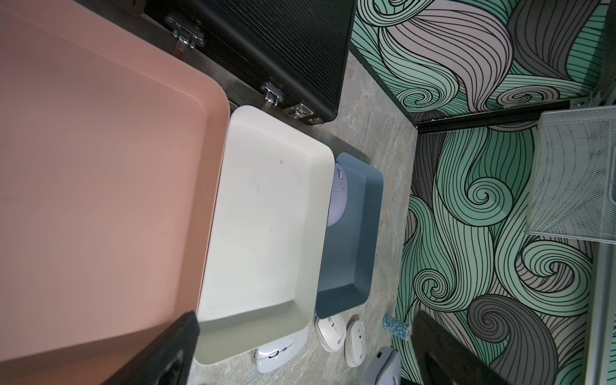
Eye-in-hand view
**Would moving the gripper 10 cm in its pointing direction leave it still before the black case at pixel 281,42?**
yes

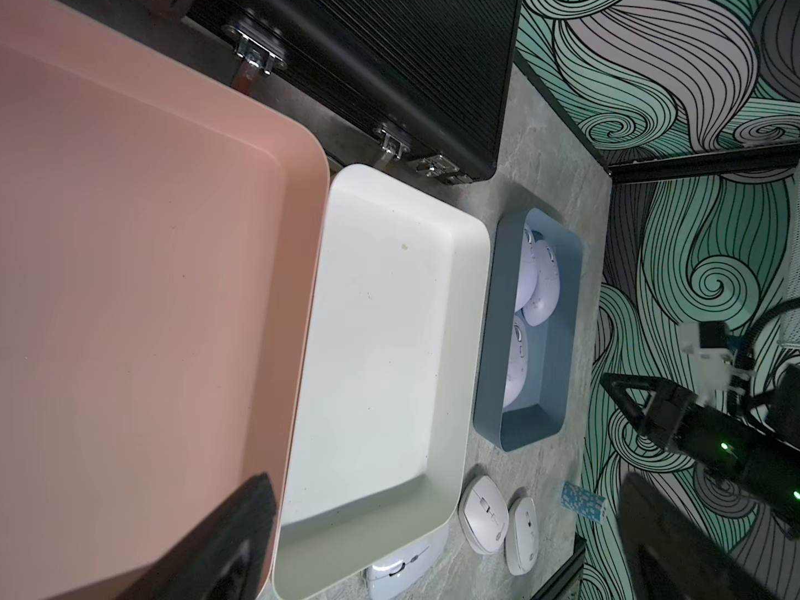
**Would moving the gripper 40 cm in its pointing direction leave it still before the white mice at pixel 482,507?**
no

